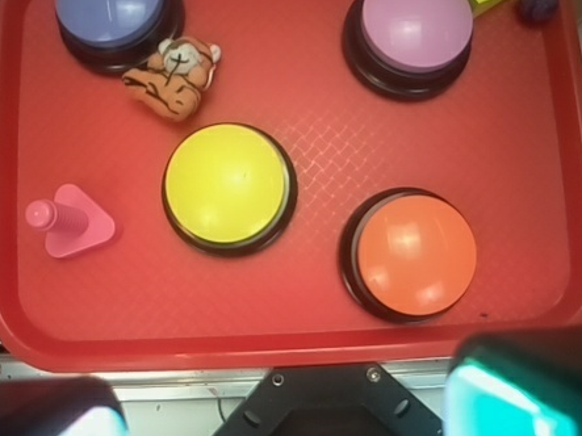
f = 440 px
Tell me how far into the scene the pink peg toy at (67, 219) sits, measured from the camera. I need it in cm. 26.0 cm
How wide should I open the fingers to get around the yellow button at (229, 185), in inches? 3.2 in
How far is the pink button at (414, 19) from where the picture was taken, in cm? 27.1 cm
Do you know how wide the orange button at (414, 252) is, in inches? 2.9 in
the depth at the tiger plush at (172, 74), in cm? 27.3 cm
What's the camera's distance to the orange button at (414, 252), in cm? 25.8 cm
